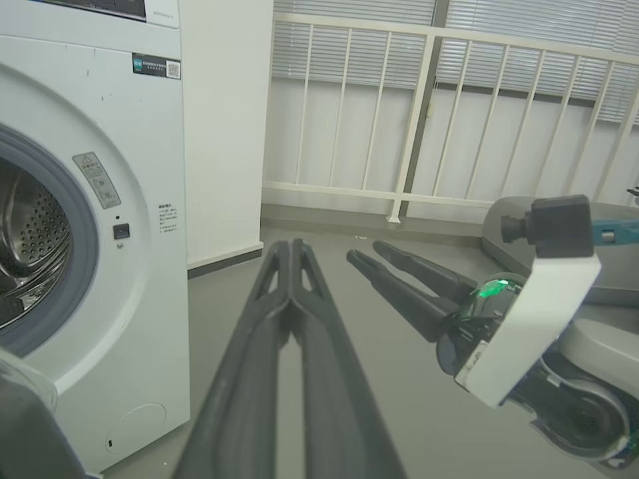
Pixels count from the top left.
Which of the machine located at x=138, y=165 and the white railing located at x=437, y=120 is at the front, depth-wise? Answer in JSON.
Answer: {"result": "machine"}
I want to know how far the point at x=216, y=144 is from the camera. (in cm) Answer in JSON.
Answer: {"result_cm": 115}
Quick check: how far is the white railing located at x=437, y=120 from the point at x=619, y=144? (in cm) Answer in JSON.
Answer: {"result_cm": 90}
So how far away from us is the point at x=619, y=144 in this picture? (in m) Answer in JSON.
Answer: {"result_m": 1.68}
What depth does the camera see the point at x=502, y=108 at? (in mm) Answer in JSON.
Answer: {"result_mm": 1705}
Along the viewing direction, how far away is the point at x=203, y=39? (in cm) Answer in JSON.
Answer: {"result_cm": 99}
